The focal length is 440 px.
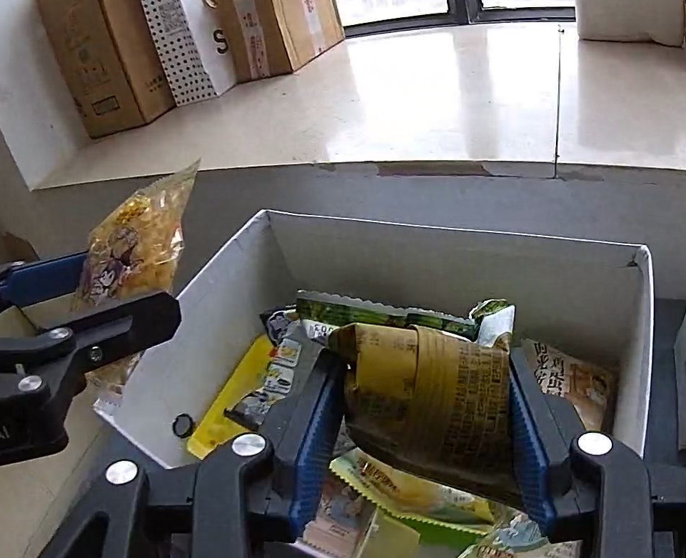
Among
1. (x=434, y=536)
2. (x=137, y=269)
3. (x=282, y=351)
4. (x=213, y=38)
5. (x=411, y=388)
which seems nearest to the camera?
(x=411, y=388)

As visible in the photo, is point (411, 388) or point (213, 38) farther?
point (213, 38)

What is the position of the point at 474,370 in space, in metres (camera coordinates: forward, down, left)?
(0.098, 0.022, -0.030)

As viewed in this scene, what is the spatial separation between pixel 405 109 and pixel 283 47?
349 millimetres

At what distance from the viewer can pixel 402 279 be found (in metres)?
0.320

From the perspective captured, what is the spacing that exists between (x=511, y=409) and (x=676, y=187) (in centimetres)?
26.2

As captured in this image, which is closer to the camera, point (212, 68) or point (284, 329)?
point (284, 329)

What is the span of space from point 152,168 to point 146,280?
1.356ft

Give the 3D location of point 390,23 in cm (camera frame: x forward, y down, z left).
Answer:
(76.9, -50.9, -8.0)

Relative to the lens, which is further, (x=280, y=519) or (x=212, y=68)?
(x=212, y=68)

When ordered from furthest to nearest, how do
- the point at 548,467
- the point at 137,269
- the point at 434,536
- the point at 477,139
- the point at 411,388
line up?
the point at 477,139 > the point at 434,536 > the point at 137,269 > the point at 411,388 > the point at 548,467

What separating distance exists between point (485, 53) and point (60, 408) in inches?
23.69

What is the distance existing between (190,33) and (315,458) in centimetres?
74.6

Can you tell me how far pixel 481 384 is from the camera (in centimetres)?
9.6

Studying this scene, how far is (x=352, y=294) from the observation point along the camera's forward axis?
0.360m

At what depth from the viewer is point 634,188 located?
258 mm

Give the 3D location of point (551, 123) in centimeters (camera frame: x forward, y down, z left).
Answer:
(32.3, -13.1, -17.3)

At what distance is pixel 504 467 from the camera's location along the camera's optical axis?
0.306 ft

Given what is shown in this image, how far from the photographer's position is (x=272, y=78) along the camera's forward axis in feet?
2.252

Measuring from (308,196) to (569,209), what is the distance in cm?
23.0

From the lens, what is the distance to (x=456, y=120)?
14.60 inches

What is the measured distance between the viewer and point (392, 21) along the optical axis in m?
0.768

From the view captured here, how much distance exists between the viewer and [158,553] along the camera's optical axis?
6.5 centimetres
